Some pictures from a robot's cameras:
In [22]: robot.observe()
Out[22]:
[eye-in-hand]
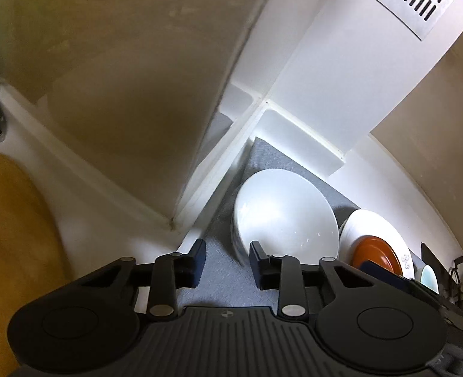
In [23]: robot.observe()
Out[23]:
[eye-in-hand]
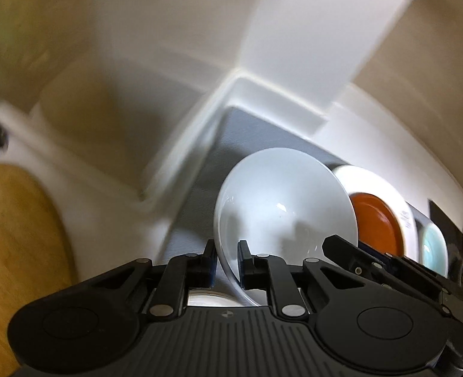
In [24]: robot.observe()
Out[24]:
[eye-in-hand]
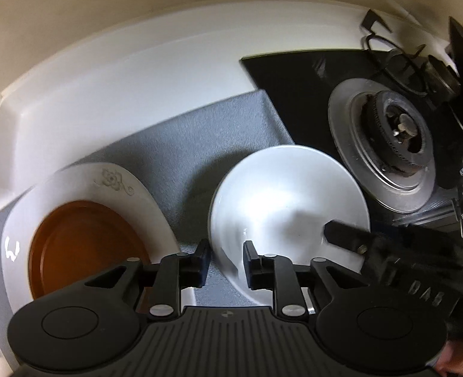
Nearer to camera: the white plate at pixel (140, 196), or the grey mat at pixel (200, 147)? white plate
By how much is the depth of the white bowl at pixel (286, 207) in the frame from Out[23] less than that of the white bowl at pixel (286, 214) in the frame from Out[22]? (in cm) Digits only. 4.5
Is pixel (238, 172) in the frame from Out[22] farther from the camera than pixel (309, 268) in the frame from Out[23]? Yes
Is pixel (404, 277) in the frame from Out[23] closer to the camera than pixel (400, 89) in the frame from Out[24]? Yes
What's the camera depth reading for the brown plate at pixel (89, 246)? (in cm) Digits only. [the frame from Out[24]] 16.9
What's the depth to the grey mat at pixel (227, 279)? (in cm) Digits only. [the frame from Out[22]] 21.2
